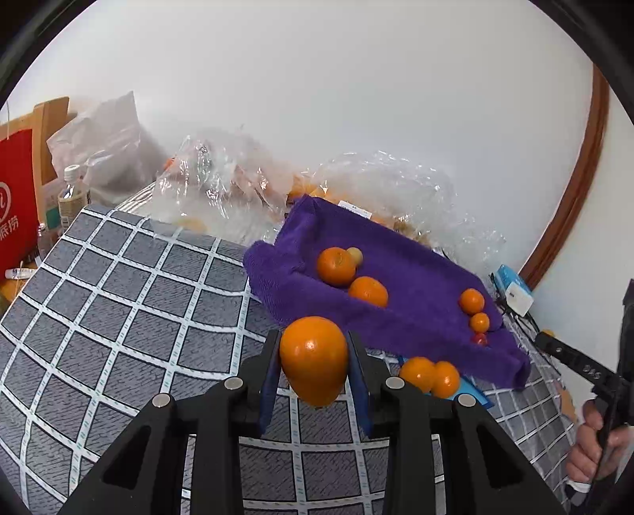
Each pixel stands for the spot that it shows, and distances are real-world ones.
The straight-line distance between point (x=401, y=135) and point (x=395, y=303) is 344 millimeters.
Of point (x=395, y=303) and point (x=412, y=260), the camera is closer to point (x=395, y=303).
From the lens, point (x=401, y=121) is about 383 millimeters away.
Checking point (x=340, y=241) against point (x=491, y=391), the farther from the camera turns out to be point (x=340, y=241).
